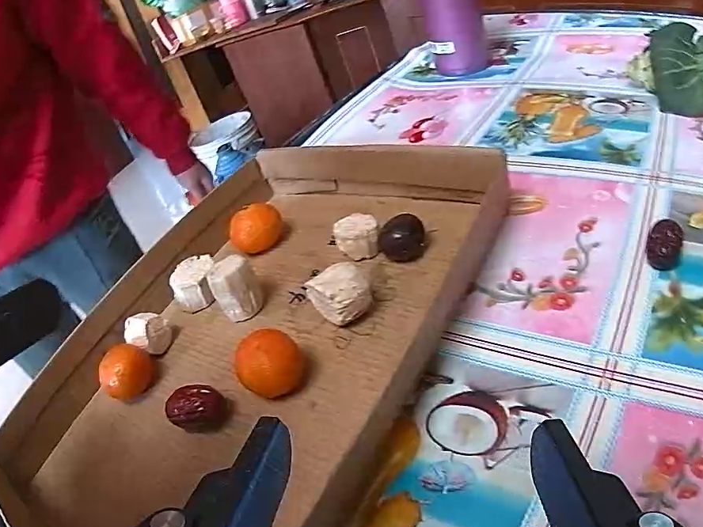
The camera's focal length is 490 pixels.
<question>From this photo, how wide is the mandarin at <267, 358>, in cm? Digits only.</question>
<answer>3.2</answer>
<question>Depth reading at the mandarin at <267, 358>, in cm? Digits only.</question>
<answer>20.4</answer>
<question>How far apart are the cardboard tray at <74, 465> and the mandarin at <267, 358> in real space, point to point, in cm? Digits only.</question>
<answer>14.7</answer>
